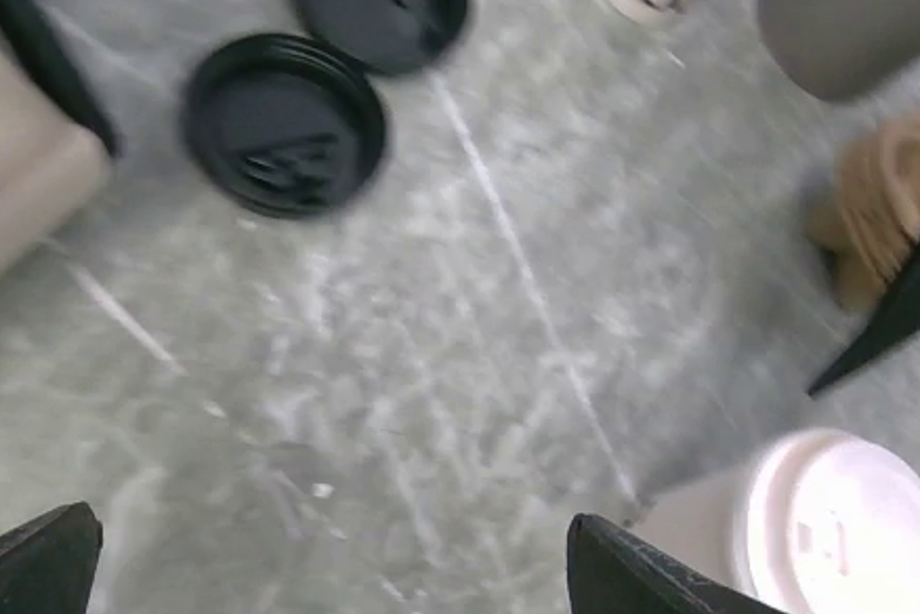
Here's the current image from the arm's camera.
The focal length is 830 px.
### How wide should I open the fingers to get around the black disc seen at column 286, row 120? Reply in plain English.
The width of the black disc seen at column 286, row 120 is 8.6 centimeters.

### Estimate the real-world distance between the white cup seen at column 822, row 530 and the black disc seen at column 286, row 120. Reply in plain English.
Measured in 3D, the distance from the white cup seen at column 822, row 530 to the black disc seen at column 286, row 120 is 27.7 centimeters.

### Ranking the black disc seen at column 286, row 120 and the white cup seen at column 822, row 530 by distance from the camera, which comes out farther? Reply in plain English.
Comparing the black disc seen at column 286, row 120 with the white cup seen at column 822, row 530, the object at greater depth is the black disc.

